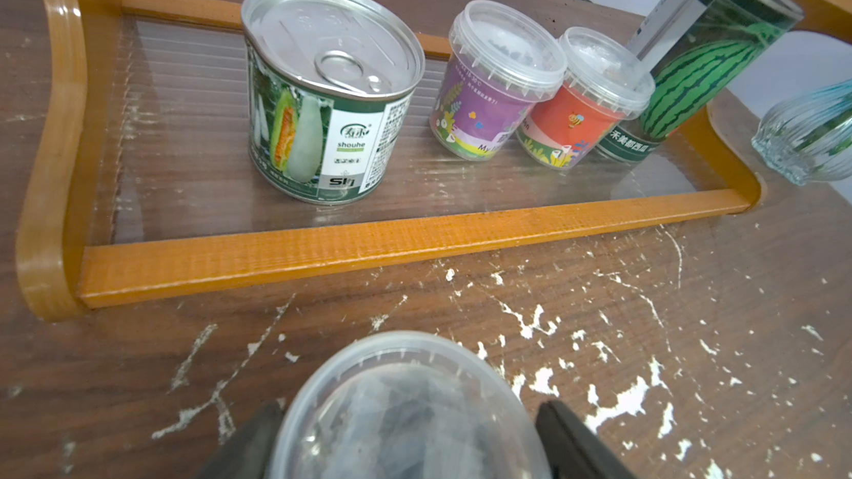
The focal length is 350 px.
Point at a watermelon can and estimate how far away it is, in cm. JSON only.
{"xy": [721, 15], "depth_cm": 21.0}
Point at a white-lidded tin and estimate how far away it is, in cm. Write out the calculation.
Position in the image: (335, 56)
Endpoints: (249, 95), (416, 85)
Size in pixels = √((416 − 249)² + (95 − 85)²) = 167 px
Actual size ≈ 6.8 cm
Depth = focal length × actual size / size in pixels = 350 × 6.8 / 167 = 14.3 cm
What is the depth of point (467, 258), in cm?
20.8
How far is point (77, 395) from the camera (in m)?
0.120
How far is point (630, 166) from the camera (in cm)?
31.5
